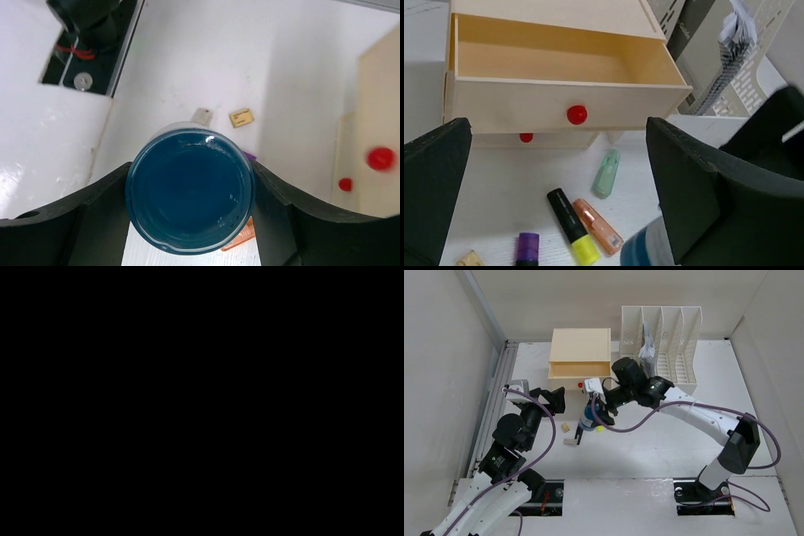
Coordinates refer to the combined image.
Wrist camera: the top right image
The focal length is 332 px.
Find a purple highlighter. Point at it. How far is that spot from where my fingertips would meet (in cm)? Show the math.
Where the fingertips would meet: pixel (555, 124), depth ≈ 14.9 cm
Purple highlighter: pixel (526, 258), depth ≈ 38.9 cm
Forward = object depth - fingertip depth = 38.9 - 14.9 = 24.0 cm
Right of the fingertips ≈ -4.5 cm
Down from the fingertips ≈ 18.6 cm
Straight-line distance = √(forward² + right² + down²) = √(24.0² + (-4.5)² + 18.6²) = 30.7 cm
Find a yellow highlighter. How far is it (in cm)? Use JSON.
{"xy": [572, 227], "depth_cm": 43.1}
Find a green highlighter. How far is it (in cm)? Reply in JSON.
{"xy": [606, 173], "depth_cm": 50.7}
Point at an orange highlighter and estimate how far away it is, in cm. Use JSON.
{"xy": [597, 225], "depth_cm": 44.5}
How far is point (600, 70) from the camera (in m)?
0.407
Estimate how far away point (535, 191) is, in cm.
46.3
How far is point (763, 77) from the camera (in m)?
0.858
